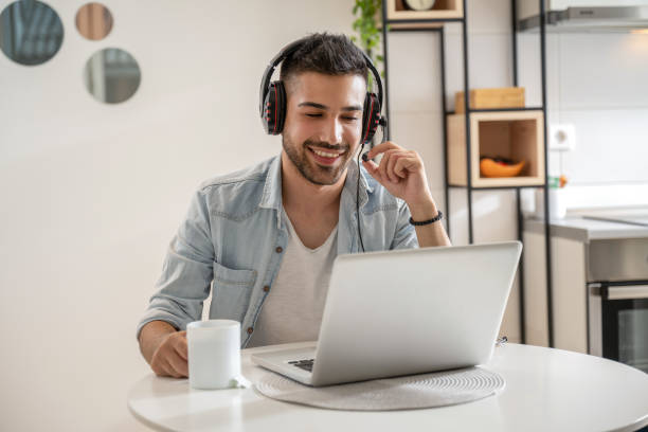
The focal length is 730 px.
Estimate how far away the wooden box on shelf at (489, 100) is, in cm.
276.8
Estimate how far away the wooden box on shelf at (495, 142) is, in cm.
283.6
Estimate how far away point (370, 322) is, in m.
1.076
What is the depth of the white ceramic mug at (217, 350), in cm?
114.7
